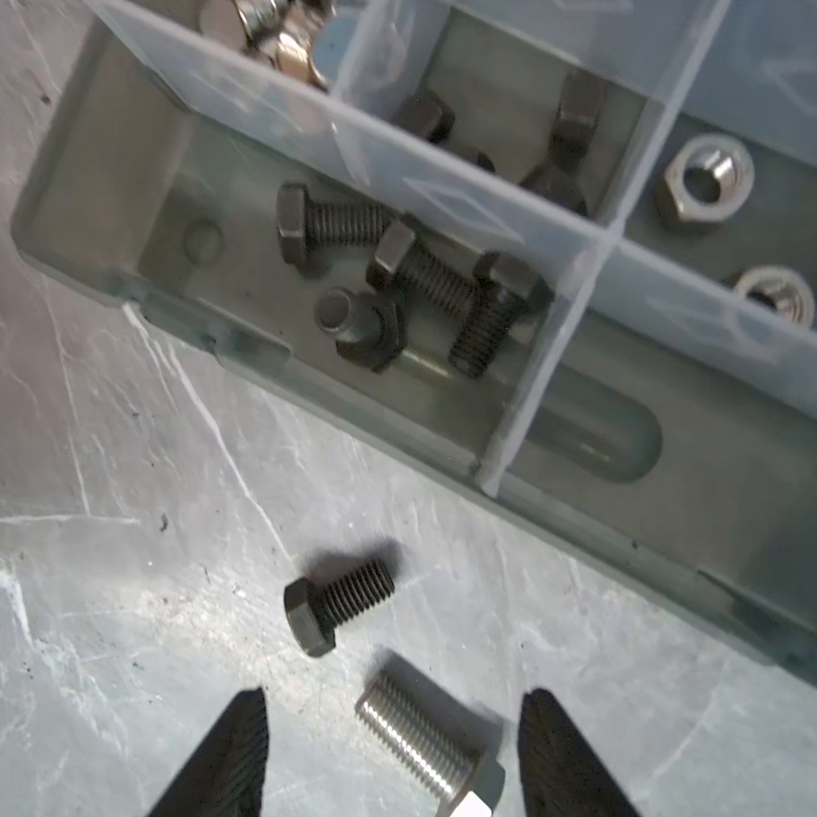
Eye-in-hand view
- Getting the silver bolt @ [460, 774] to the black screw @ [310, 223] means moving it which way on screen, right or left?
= left
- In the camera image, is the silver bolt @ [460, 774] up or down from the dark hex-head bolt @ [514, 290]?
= down
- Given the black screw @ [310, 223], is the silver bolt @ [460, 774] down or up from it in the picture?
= down
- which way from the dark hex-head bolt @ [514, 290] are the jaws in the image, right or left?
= left
